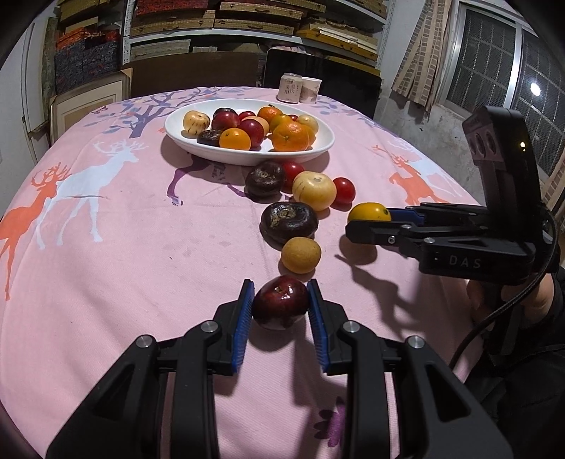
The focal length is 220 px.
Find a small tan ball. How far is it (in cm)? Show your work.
Pixel: (300, 254)
Edges: (281, 251), (320, 259)
Apparent size = √((320 - 281)² + (259 - 251)²) = 40 px
True size ≈ 2.8 cm
Distance from the camera = focal length × true size / apparent size = 220 × 2.8 / 40 = 15.4 cm
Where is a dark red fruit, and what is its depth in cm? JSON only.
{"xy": [280, 303], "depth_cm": 9.9}
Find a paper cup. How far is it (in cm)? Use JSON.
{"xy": [310, 89], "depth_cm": 54.8}
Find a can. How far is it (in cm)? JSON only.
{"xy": [290, 86], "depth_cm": 51.5}
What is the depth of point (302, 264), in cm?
14.6
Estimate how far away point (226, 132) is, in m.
0.224
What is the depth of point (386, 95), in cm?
142.3
